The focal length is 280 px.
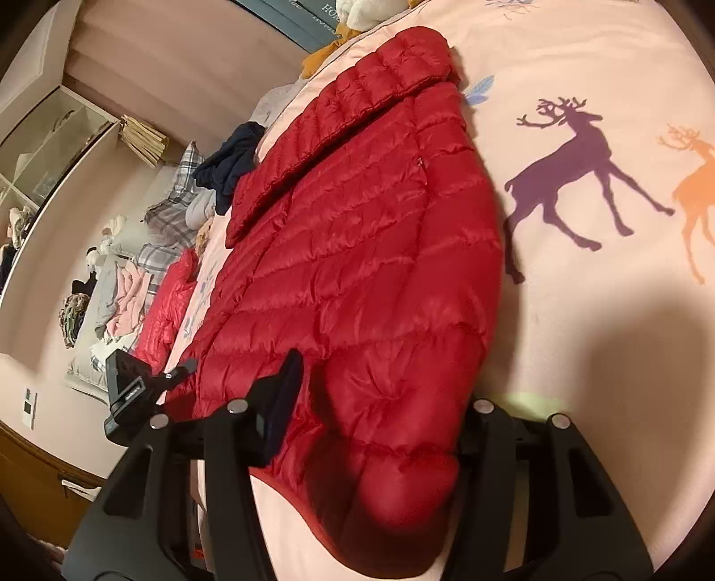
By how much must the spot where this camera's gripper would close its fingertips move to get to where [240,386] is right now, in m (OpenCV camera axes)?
(-0.074, 0.026, 0.021)

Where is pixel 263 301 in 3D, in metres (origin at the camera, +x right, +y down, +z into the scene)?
(-0.068, 0.012, 0.191)

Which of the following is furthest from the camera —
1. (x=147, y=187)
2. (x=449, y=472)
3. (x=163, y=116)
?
(x=147, y=187)

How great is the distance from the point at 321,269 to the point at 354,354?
72mm

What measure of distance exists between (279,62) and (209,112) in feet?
1.799

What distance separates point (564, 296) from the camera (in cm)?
8.0

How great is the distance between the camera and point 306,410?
0.105 meters

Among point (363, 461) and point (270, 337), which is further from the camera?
point (270, 337)

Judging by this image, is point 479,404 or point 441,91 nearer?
point 479,404

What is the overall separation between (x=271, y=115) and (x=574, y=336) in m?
1.329

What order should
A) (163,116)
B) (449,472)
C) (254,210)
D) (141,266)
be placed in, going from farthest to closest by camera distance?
(163,116), (141,266), (254,210), (449,472)

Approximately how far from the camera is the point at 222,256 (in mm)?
608

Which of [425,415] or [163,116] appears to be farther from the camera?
[163,116]

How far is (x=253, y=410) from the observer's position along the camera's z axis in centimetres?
7.4

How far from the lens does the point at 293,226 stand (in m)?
0.236

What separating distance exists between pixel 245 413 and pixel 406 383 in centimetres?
5.1

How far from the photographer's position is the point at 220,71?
102.1 cm

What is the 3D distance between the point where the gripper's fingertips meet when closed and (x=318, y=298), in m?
0.043

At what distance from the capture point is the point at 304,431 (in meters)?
0.102

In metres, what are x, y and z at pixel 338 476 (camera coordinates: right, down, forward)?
(-0.007, 0.069, 0.081)

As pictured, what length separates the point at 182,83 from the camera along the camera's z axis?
1.022 metres

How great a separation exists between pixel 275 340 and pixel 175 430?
91mm

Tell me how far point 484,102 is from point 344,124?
0.138 m

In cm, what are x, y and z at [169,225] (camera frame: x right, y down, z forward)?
(-84.9, -26.6, 100.3)

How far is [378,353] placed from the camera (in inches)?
3.86

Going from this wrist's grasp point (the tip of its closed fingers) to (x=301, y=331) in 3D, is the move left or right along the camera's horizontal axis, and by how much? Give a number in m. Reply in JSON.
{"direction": "left", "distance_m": 0.030}

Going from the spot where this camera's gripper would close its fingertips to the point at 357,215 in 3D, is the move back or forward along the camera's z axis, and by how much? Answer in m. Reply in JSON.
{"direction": "forward", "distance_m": 0.043}
